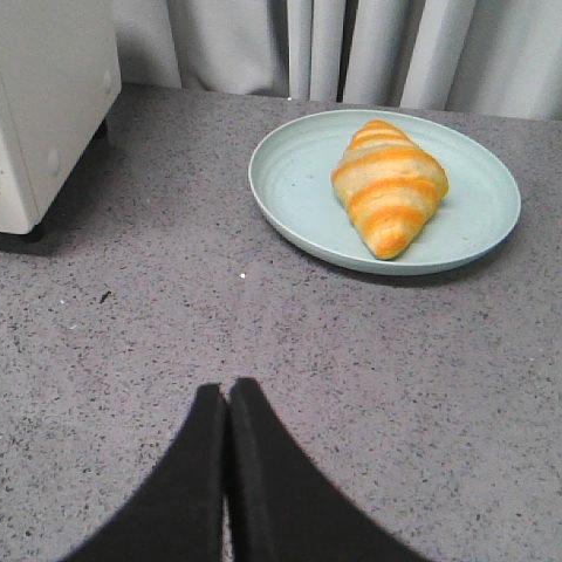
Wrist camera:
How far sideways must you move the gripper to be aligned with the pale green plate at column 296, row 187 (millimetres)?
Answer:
Right: 59 millimetres.
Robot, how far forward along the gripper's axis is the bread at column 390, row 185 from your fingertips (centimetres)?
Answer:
30.3 centimetres.
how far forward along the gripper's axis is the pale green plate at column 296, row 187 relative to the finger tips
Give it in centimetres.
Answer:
36.4 centimetres.
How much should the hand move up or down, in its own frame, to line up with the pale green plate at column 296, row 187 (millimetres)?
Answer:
Down: 32 millimetres.
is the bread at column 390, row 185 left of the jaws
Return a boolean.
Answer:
False
